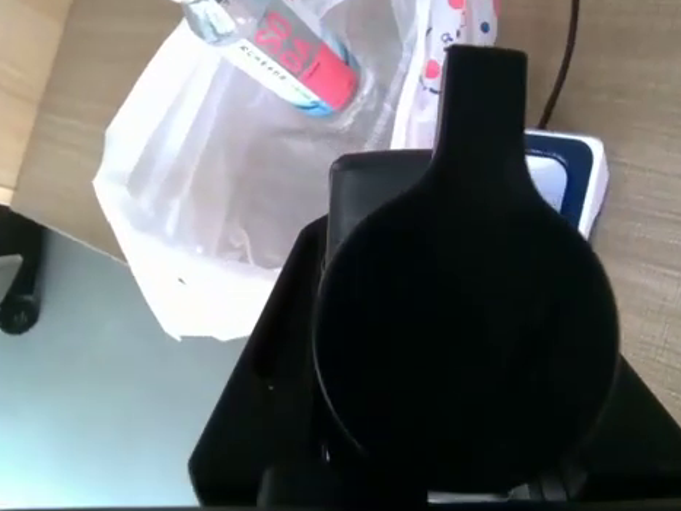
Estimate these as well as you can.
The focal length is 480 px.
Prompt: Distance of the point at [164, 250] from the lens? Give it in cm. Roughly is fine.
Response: 39 centimetres

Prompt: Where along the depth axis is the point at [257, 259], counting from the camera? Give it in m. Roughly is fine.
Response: 0.38 metres

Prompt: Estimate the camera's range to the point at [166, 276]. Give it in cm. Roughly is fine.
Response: 39 centimetres

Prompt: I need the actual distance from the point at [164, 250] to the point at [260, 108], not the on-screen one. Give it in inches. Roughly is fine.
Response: 5 inches

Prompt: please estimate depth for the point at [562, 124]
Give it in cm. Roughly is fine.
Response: 30 centimetres

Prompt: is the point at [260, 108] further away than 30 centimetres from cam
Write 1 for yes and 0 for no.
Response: 1

